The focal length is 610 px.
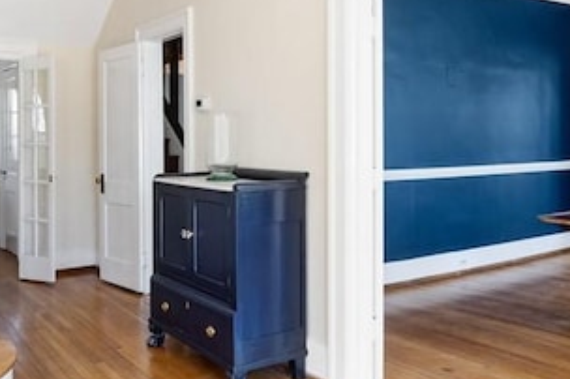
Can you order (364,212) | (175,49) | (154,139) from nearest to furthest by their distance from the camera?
1. (364,212)
2. (154,139)
3. (175,49)

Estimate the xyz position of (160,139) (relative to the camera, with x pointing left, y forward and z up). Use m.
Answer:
(1.06, 5.13, 0.42)

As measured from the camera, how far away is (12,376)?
315 centimetres

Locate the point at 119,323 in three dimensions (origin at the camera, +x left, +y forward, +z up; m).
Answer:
(1.19, 4.36, -0.96)

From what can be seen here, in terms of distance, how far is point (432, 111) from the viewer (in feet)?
19.1

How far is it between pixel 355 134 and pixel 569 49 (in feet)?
17.4

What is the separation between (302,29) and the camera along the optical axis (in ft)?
10.9

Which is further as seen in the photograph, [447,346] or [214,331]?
[447,346]

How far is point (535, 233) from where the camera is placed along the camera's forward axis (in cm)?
687

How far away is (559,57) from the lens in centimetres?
713

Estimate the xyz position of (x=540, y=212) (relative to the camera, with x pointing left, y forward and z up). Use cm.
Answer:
(-285, 690, -26)

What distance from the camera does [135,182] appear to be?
5.13m

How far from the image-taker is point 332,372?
3.16 metres

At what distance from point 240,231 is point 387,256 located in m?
2.71

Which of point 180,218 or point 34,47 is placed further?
point 34,47

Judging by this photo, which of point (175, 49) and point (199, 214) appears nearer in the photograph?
point (199, 214)

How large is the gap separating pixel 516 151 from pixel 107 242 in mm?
4360

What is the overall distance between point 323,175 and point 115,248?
2.91m

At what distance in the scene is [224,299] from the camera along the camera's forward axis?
3207 millimetres

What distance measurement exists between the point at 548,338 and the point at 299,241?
6.32 feet

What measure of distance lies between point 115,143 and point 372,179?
9.93ft

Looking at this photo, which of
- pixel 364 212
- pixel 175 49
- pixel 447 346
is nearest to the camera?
pixel 364 212

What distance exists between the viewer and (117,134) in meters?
5.38
